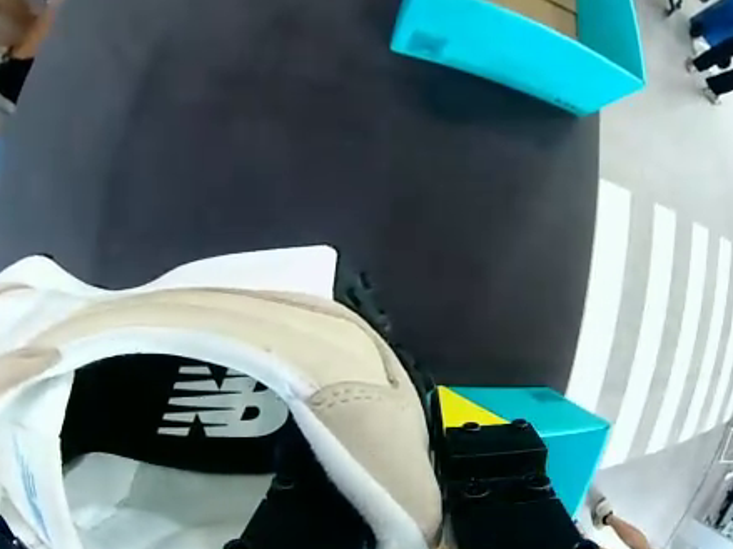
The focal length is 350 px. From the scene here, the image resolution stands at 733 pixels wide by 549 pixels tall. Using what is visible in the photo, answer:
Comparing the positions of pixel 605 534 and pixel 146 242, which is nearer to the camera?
pixel 146 242

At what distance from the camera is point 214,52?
0.36 m

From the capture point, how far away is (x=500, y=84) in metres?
0.40

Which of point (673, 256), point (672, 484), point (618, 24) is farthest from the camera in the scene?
point (672, 484)

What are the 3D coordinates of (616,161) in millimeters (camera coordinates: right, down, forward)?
(1165, -535, 1285)

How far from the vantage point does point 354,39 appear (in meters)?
0.38

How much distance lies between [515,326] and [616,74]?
34.7 cm

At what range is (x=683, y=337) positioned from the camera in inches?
56.22

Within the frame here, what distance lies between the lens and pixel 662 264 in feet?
4.47

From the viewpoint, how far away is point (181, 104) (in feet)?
1.18

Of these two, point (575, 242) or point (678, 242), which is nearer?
point (575, 242)

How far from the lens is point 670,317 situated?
1.40 meters

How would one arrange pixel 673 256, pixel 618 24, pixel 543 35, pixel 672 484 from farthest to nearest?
1. pixel 672 484
2. pixel 673 256
3. pixel 618 24
4. pixel 543 35

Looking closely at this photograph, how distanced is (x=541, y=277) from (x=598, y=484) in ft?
6.22

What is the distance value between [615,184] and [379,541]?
1740 millimetres

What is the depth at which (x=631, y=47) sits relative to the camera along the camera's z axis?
0.28 metres

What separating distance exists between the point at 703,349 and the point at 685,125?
1.48 metres

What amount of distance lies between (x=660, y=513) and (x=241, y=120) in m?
3.48

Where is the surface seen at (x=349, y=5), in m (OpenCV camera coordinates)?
(-0.035, -0.357, 0.371)

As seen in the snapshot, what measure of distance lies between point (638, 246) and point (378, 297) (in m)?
1.60

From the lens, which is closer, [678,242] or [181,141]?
[181,141]

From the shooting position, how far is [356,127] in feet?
1.27

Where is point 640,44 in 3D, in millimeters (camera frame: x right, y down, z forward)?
(338, -296, 271)
